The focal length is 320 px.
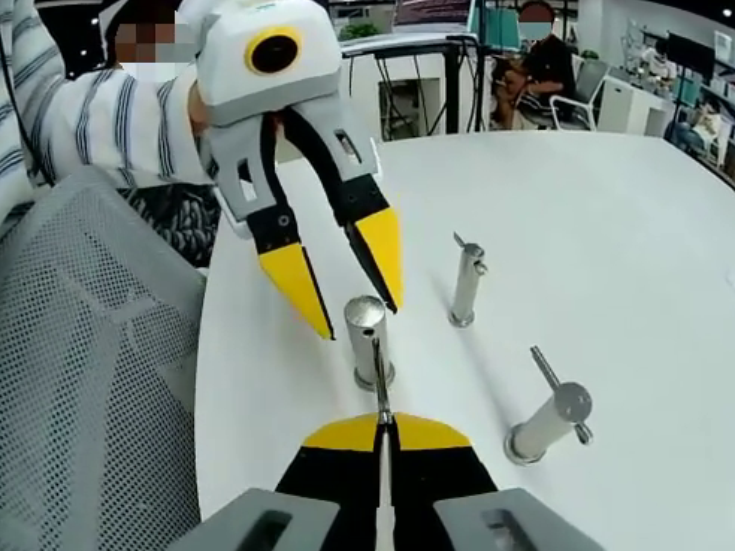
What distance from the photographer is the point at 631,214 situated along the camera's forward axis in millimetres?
298

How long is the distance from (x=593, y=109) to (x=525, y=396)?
3.57 metres

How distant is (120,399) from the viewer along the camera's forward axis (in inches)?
6.19

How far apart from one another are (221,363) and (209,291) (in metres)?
0.08

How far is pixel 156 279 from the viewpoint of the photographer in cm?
23.2

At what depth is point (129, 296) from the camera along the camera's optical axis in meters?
0.20

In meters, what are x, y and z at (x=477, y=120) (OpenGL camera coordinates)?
(0.658, 0.933, -1.663)

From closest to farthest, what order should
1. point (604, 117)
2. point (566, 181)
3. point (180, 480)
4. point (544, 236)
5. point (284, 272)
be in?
point (284, 272), point (180, 480), point (544, 236), point (566, 181), point (604, 117)

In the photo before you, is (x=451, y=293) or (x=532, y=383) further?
(x=451, y=293)

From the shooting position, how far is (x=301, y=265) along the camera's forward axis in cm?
14.0

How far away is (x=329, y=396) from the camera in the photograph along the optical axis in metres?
0.18

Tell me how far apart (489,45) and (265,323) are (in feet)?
5.89

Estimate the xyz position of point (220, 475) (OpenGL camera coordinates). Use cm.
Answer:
(-8.7, -11.8, -14.5)

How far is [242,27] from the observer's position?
97 millimetres

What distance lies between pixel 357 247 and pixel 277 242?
1.52 inches

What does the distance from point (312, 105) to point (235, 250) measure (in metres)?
0.19

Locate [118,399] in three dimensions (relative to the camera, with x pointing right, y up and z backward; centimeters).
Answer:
(-17.2, -8.6, -15.6)

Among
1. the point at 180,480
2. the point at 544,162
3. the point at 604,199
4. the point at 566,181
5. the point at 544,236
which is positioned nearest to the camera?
the point at 180,480

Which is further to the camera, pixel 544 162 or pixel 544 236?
pixel 544 162

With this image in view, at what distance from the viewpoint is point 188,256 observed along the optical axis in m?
0.60

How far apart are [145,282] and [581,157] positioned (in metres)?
0.62

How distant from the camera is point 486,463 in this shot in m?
0.14

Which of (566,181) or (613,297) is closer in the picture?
(613,297)
